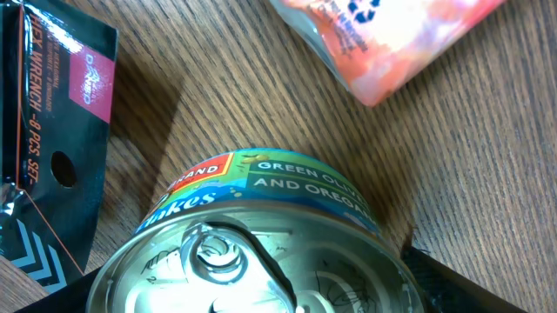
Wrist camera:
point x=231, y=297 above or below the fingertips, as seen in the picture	below
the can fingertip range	1.5 inches
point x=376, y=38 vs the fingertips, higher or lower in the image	higher
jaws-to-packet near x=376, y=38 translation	right by 0.6 inches, up by 2.7 inches, back by 1.0 inches
